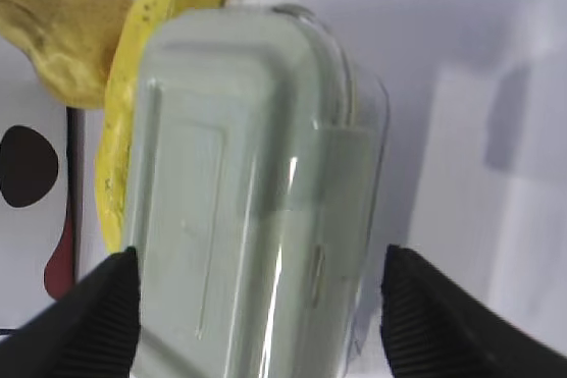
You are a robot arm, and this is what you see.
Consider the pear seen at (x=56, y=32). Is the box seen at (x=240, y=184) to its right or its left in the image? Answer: Right.
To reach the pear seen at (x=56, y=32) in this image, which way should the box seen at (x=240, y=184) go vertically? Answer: Up.
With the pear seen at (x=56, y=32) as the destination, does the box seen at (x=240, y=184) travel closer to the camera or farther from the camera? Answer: Farther.
